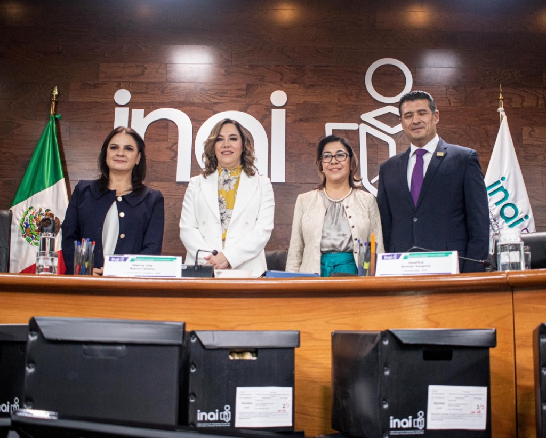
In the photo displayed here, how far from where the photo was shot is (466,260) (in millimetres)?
2660

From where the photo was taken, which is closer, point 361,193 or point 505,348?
point 505,348

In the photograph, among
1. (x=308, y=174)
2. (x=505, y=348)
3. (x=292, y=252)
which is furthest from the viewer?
(x=308, y=174)

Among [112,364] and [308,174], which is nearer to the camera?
[112,364]

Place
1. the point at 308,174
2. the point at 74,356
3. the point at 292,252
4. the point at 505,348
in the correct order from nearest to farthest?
the point at 74,356
the point at 505,348
the point at 292,252
the point at 308,174

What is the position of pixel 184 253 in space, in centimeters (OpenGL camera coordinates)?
(-61, -24, -405)

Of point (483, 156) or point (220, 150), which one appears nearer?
point (220, 150)

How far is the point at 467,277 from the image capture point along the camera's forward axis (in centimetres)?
158

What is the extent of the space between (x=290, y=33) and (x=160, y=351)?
3.45 meters

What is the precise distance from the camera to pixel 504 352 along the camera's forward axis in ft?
5.16

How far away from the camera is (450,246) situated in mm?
2734

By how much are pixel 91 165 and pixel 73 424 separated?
339 cm

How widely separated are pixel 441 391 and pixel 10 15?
428 centimetres

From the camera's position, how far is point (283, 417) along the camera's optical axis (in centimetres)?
140

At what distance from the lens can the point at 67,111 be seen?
4227 millimetres

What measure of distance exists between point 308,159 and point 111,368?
9.74ft

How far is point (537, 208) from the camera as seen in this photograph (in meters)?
4.14

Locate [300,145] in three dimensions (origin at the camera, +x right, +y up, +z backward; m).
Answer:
(0.20, 0.52, -4.14)

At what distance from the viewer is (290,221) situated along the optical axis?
407cm

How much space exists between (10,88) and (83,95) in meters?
0.54

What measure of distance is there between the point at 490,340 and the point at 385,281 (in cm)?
33

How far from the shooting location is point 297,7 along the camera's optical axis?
438 cm

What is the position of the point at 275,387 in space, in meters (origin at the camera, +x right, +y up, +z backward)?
(0.01, -0.41, -1.42)
